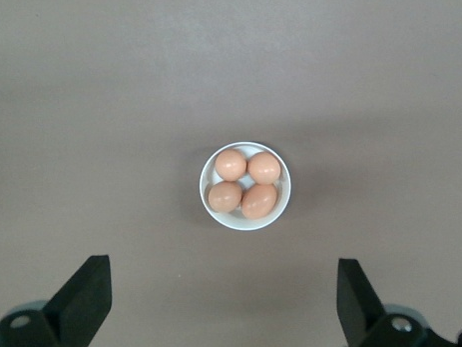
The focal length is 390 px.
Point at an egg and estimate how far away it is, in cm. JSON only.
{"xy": [260, 198], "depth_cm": 50.7}
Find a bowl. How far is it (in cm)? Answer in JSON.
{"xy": [233, 219], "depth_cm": 52.6}
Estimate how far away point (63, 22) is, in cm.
52.0
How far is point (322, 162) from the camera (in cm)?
54.8
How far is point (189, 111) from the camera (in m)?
0.537
